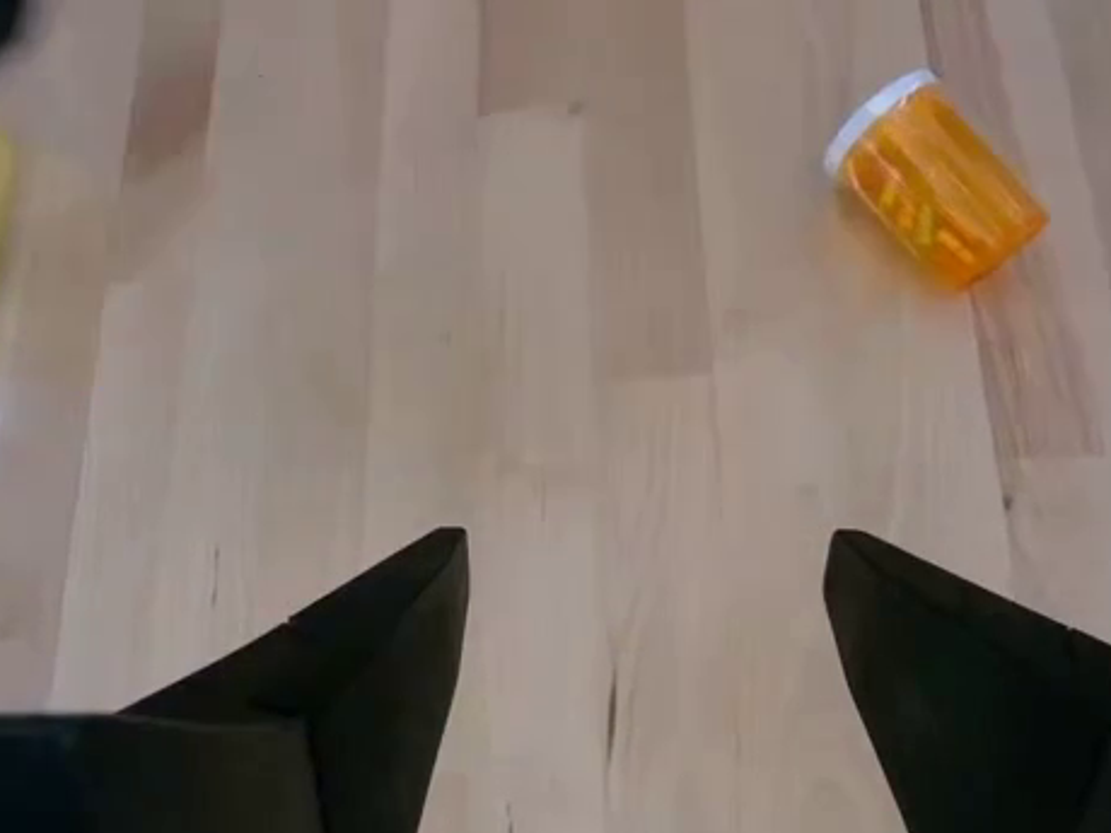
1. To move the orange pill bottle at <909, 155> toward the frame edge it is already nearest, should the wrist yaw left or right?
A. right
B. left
B. left
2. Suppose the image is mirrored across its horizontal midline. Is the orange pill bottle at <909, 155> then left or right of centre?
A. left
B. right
B. right
